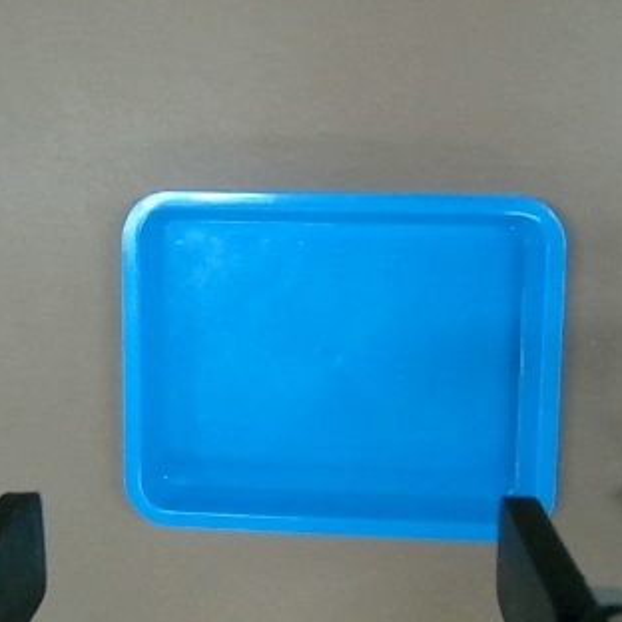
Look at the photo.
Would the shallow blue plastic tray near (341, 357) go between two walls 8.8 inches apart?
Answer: nope
